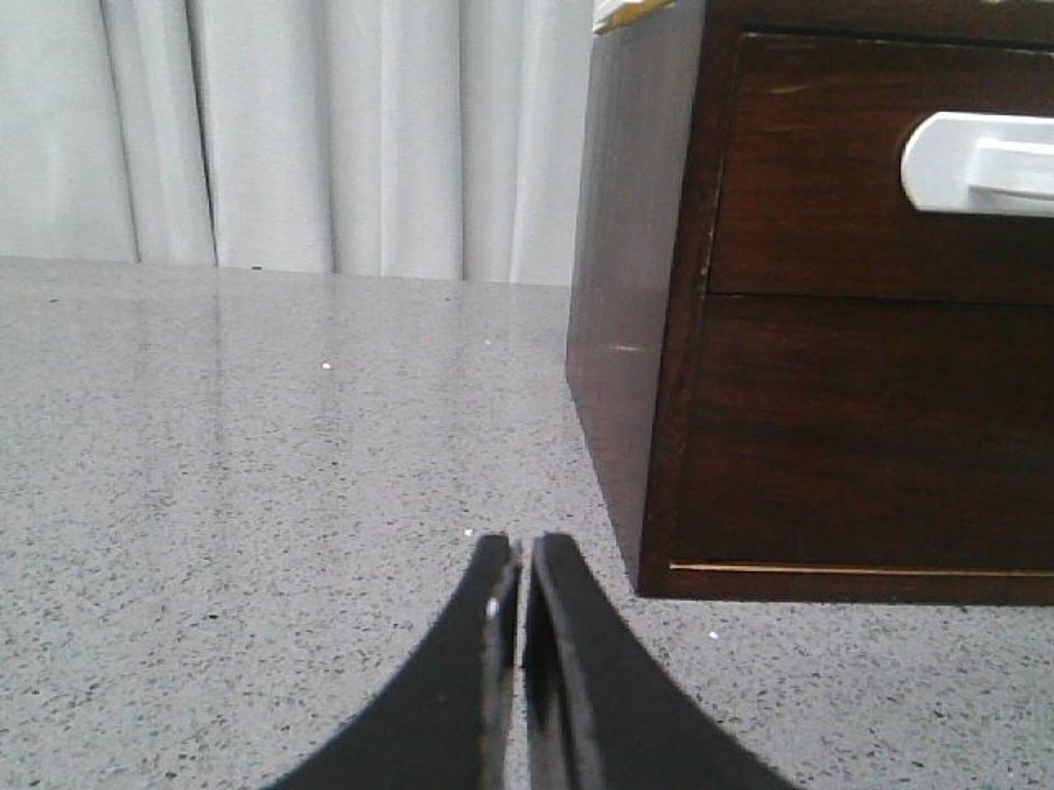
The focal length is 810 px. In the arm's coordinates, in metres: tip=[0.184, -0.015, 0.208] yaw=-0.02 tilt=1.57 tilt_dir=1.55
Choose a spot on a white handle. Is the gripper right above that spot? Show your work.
White handle: pixel (980, 165)
Where the gripper would land: below the picture
Offset right in the picture ≈ 0.135 m
Offset up in the picture ≈ 0.152 m
Picture right, in the arm's axes = (cos(yaw), sin(yaw)) = (cos(-0.02), sin(-0.02)) = (1.000, -0.020)
Picture up, in the arm's axes = (-sin(yaw), cos(yaw)) = (0.020, 1.000)
Move = offset right * picture right + offset up * picture up = 0.135 * (1.000, -0.020) + 0.152 * (0.020, 1.000) = (0.138, 0.149) m
Target = tip + move = (0.184, -0.015) + (0.138, 0.149) = (0.322, 0.134) m
Length of the move = sqrt(0.138^2 + 0.149^2) = 0.203 m
Lined up (within 0.02 m)? 0.203 >= 0.02, so no
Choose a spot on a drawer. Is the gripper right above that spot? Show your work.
Drawer: pixel (824, 198)
Where the gripper would land: below the picture
Offset right in the picture ≈ 0.093 m
Offset up in the picture ≈ 0.160 m
Picture right, in the arm's axes = (cos(yaw), sin(yaw)) = (cos(-0.02), sin(-0.02)) = (1.000, -0.020)
Picture up, in the arm's axes = (-sin(yaw), cos(yaw)) = (0.020, 1.000)
Move = offset right * picture right + offset up * picture up = 0.093 * (1.000, -0.020) + 0.160 * (0.020, 1.000) = (0.096, 0.158) m
Target = tip + move = (0.184, -0.015) + (0.096, 0.158) = (0.280, 0.143) m
Length of the move = sqrt(0.096^2 + 0.158^2) = 0.185 m
Lined up (within 0.02 m)? 0.185 >= 0.02, so no
